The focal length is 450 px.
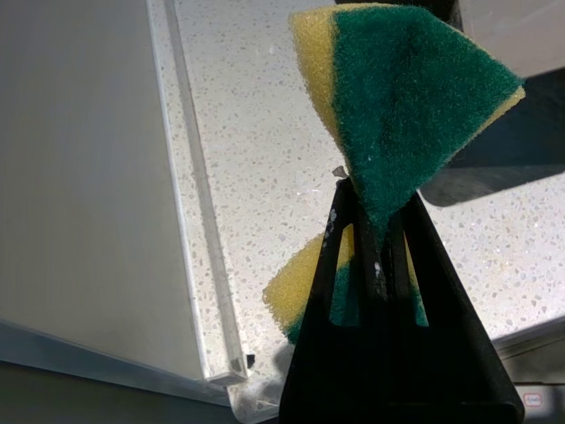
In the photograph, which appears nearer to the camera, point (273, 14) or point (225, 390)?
point (225, 390)

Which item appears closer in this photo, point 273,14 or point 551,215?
point 551,215

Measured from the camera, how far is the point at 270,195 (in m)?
0.36

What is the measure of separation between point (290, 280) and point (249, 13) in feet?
0.94

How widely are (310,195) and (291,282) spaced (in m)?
0.08

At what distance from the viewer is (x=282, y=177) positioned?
14.38 inches

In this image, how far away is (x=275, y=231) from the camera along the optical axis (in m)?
0.35

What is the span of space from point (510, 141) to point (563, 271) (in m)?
0.12

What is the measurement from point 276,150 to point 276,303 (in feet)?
0.43

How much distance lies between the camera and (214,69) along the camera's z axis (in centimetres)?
42.2

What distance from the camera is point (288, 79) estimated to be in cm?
40.7

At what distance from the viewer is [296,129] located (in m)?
0.38

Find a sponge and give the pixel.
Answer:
(403, 107)

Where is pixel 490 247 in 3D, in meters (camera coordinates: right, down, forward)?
(0.151, 0.026, 0.305)

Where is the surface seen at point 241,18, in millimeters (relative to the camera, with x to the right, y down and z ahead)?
(-40, -195, 450)

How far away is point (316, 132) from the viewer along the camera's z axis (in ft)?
1.24

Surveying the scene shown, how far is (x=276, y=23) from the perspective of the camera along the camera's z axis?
0.44 meters
